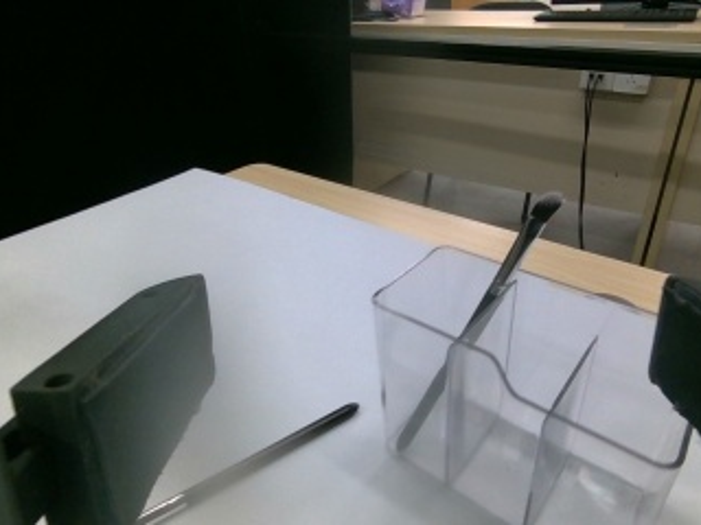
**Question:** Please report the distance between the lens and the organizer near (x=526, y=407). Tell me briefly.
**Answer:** Approximately 0.17 m.

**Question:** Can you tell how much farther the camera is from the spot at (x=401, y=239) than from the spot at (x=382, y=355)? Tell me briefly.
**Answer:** 0.23 m.

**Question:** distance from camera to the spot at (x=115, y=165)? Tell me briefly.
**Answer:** I'd say 1.06 m.

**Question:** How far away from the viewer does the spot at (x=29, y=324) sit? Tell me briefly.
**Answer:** Its depth is about 0.39 m.

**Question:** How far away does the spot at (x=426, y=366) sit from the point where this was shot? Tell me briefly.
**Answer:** The spot at (x=426, y=366) sits about 0.20 m away.

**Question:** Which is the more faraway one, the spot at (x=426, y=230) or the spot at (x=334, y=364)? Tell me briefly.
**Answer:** The spot at (x=426, y=230) lies farther out.

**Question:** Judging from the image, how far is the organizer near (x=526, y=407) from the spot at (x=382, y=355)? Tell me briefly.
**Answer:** I get 0.07 m.

